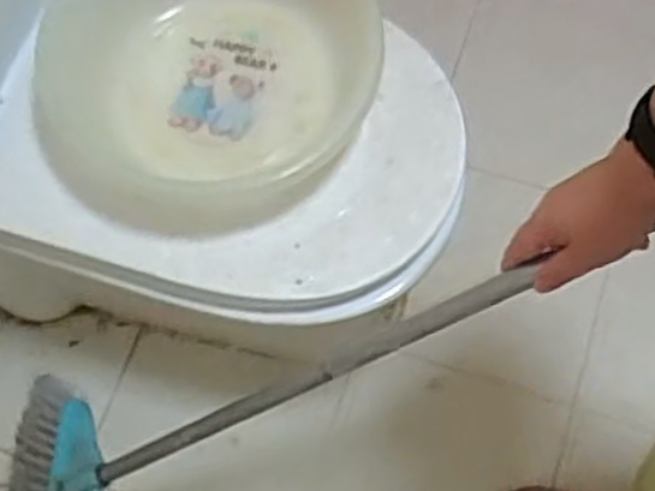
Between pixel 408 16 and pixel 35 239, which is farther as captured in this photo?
pixel 408 16

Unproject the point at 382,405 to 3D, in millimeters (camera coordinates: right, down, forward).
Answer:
(76, 219, 1292)

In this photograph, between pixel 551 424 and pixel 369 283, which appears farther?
pixel 551 424

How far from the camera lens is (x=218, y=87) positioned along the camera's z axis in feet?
3.127

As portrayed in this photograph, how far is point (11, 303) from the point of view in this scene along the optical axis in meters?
1.323

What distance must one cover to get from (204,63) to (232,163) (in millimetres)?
130

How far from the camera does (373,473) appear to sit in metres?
1.275

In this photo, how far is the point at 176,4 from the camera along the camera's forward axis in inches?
37.44

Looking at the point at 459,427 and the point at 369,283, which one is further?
the point at 459,427

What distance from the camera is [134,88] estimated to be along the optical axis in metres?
0.947

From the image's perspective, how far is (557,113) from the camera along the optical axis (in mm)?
1507

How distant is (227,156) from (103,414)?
579mm

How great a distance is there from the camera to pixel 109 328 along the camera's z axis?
53.93 inches

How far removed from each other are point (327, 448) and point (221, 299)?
44.1cm

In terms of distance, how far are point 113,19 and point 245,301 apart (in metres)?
0.307

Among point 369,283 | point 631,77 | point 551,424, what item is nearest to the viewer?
point 369,283

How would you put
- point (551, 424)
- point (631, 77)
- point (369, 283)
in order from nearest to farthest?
point (369, 283), point (551, 424), point (631, 77)

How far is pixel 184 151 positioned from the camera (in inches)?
36.30

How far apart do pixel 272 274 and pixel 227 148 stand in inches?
5.35

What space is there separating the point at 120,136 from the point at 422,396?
0.590 metres

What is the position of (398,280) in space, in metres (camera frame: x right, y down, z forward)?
(0.070, 0.034, 0.921)

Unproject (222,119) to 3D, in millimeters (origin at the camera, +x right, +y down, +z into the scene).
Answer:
(-104, -126, 943)

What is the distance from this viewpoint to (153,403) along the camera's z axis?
4.442 feet
